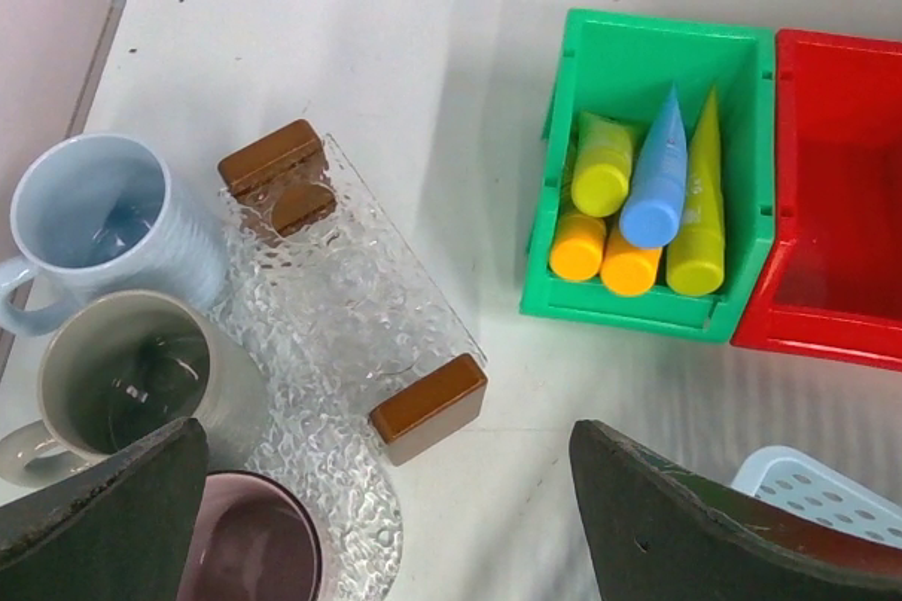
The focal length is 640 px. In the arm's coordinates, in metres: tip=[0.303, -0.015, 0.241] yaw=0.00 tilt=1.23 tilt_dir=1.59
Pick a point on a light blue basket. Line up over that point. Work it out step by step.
Light blue basket: at (785, 479)
Where the gripper would land: (419, 533)
Offset right in the image ≈ 0.178 m
Offset up in the image ≈ 0.017 m
Image right, in the arm's axes = (cos(yaw), sin(yaw)) = (cos(0.00), sin(0.00)) = (1.000, 0.000)
Image up, in the arm's axes = (-sin(yaw), cos(yaw)) = (0.000, 1.000)
Move = offset right * image right + offset up * image up = 0.178 * (1.000, 0.000) + 0.017 * (0.000, 1.000) = (0.178, 0.017) m
Goal = tip + move = (0.303, -0.015) + (0.178, 0.017) = (0.481, 0.002) m
Distance to move = sqrt(0.178^2 + 0.017^2) = 0.179 m
Already lined up (within 0.02 m)? 0.179 >= 0.02, so no
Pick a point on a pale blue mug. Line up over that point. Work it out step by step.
Pale blue mug: at (113, 231)
Where the gripper would land: (419, 533)
Offset right in the image ≈ -0.198 m
Offset up in the image ≈ 0.194 m
Image right, in the arm's axes = (cos(yaw), sin(yaw)) = (cos(0.00), sin(0.00)) = (1.000, 0.000)
Image up, in the arm's axes = (-sin(yaw), cos(yaw)) = (0.000, 1.000)
Move = offset right * image right + offset up * image up = -0.198 * (1.000, 0.000) + 0.194 * (0.000, 1.000) = (-0.198, 0.194) m
Goal = tip + move = (0.303, -0.015) + (-0.198, 0.194) = (0.105, 0.179) m
Distance to move = sqrt((-0.198)^2 + 0.194^2) = 0.277 m
Already lined up (within 0.02 m)? 0.277 >= 0.02, so no
